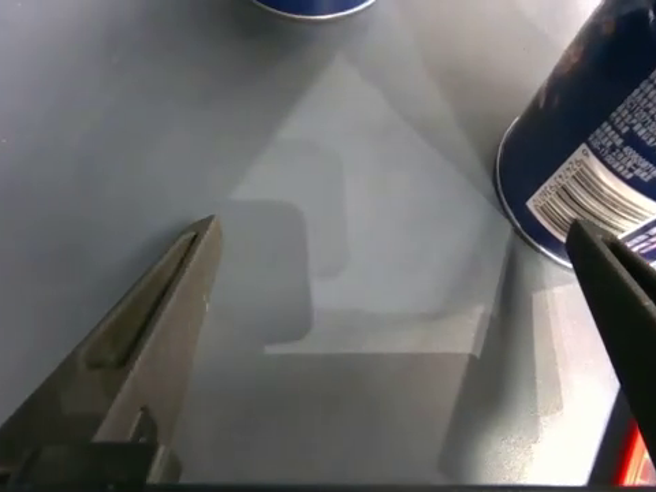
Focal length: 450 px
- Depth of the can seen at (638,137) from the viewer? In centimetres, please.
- Its depth is about 9.0 centimetres.
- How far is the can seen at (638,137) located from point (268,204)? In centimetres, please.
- I get 10.0 centimetres.
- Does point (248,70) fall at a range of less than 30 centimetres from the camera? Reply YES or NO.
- YES.
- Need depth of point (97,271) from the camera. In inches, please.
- 5.4 inches from the camera.
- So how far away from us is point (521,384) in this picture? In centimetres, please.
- I'd estimate 12.1 centimetres.
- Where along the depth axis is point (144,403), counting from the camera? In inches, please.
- It's roughly 3.2 inches from the lens.
